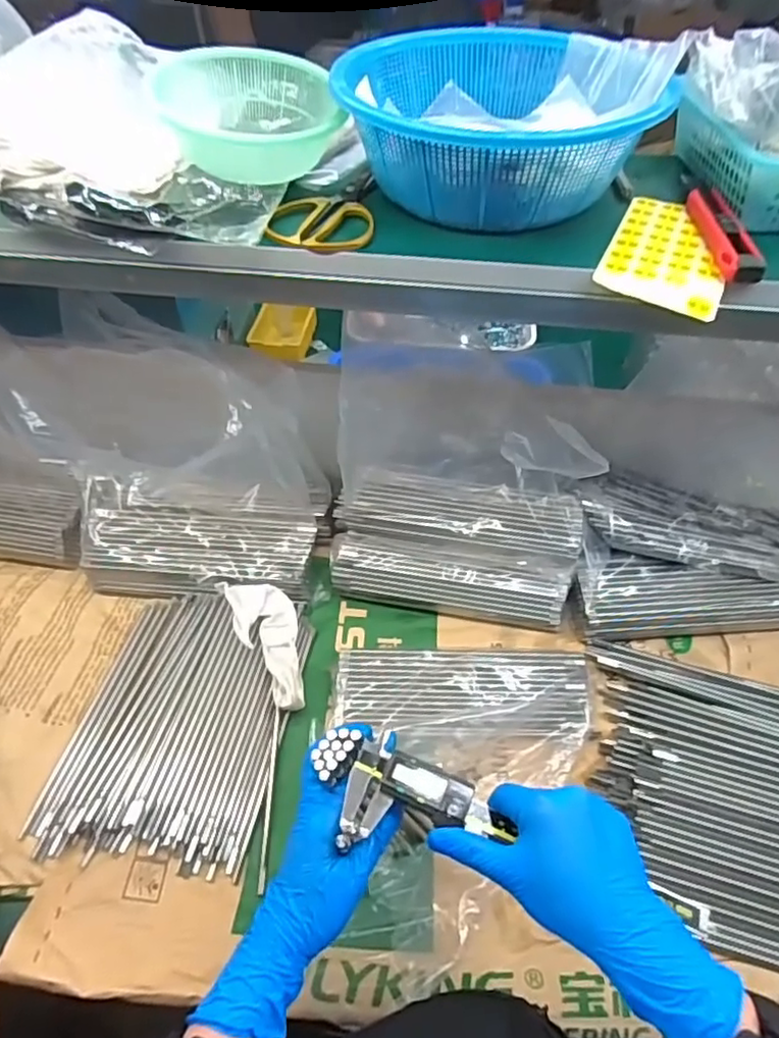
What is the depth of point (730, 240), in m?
0.50
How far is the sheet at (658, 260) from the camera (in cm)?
51.3
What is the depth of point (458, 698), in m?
0.67
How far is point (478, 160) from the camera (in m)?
0.51
